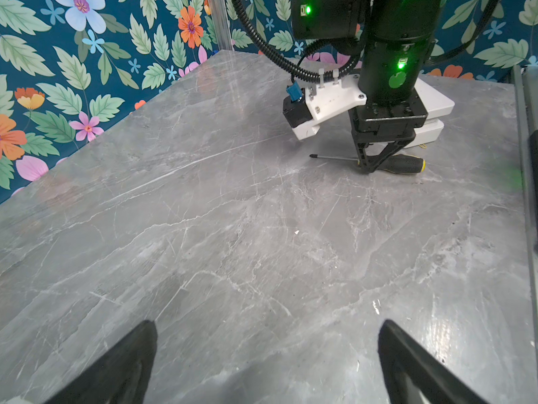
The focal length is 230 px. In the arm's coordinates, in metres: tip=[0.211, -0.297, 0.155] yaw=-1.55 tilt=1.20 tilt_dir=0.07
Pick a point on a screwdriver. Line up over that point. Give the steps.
Screwdriver: pixel (399, 163)
Where the gripper would land: (288, 379)
Gap right in the picture: about 0.173 m
Gap up in the picture: about 0.226 m
Picture right, in the arm's axes = (cos(yaw), sin(yaw)) = (cos(-1.55), sin(-1.55)) = (0.021, -1.000)
Picture up, in the arm's axes = (-sin(yaw), cos(yaw)) = (1.000, 0.021)
Move = gap right * picture right + gap up * picture up = 0.173 * (0.021, -1.000) + 0.226 * (1.000, 0.021) = (0.230, -0.168) m
Target = tip + move = (0.211, -0.297) + (0.230, -0.168) = (0.441, -0.465) m
Length of the move = sqrt(0.230^2 + (-0.168)^2) = 0.285 m
Lined up before moving (within 0.02 m)? 0.285 >= 0.02, so no
